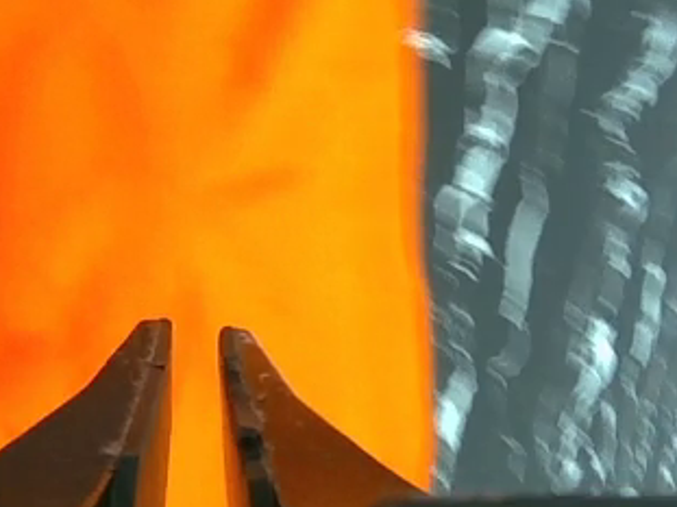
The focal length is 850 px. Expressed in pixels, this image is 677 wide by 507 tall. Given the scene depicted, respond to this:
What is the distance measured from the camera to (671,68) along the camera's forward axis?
1.353 ft

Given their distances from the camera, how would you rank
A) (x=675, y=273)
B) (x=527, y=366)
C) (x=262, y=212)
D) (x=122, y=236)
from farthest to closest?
(x=675, y=273)
(x=527, y=366)
(x=262, y=212)
(x=122, y=236)

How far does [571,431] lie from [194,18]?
320 millimetres

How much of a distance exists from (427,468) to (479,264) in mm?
78

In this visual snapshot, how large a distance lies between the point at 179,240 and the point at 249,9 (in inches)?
2.17

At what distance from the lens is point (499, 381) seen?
362 millimetres

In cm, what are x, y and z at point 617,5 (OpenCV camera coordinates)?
(11.0, -10.0, 35.7)

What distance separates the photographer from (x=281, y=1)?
0.648 ft

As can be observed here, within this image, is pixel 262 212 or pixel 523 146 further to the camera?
pixel 523 146

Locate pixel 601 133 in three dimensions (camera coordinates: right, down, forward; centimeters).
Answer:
(10.8, -5.0, 37.4)

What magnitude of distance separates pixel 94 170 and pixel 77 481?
0.351ft

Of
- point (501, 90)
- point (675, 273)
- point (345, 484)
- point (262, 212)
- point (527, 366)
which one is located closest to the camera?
point (345, 484)

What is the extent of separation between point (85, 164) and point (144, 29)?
3.0cm

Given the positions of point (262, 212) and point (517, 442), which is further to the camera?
point (517, 442)

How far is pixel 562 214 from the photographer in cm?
36.6

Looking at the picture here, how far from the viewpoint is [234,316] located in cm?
21.5

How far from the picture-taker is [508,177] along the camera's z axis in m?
0.33

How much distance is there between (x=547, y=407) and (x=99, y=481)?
351 millimetres

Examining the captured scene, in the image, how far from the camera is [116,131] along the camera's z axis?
0.17 metres

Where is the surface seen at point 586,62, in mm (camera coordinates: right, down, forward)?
(96, -75, 349)

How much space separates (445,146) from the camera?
0.29 meters

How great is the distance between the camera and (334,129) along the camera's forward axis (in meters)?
0.22
